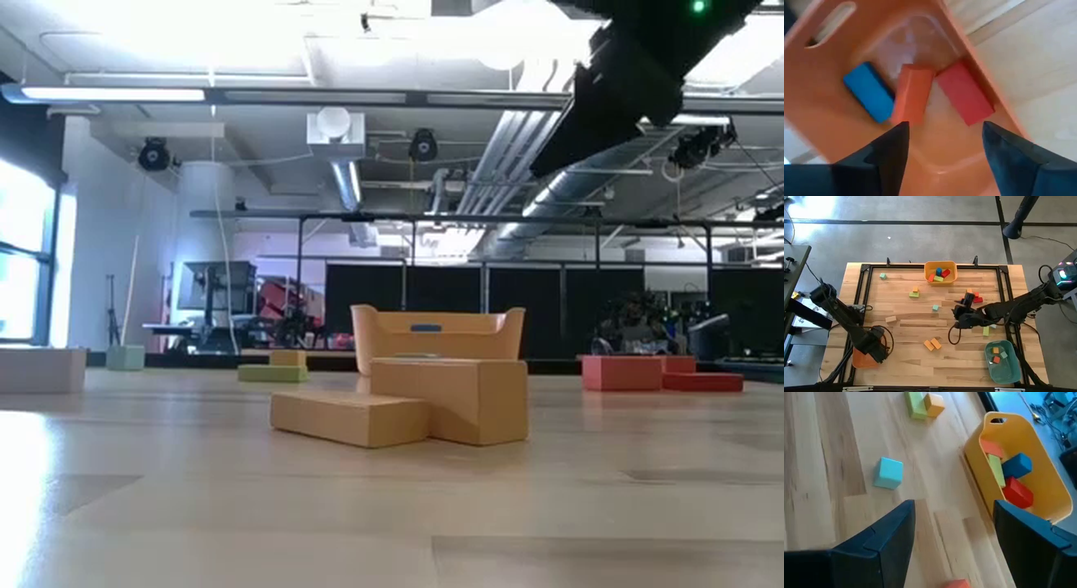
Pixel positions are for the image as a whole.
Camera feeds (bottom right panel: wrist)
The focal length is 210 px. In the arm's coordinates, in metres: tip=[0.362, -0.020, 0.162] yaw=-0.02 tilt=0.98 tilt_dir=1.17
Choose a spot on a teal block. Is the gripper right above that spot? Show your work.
Teal block: at (888, 474)
Spot straight below the gripper: (873, 554)
Gap right in the picture ≈ -0.002 m
Gap up in the picture ≈ 0.089 m
Picture right, in the arm's axes = (cos(yaw), sin(yaw)) = (cos(-0.02), sin(-0.02)) = (1.000, -0.020)
Picture up, in the arm's axes = (-sin(yaw), cos(yaw)) = (0.020, 1.000)
Move = gap right · picture right + gap up · picture up = -0.002 · (1.000, -0.020) + 0.089 · (0.020, 1.000) = (0.000, 0.089) m
Target = tip + move = (0.362, -0.020) + (0.000, 0.089) = (0.362, 0.069) m
Length of the move = √(0.000² + 0.089²) = 0.089 m
Lined up (within 0.02 m)? 0.089 ≥ 0.02, so no
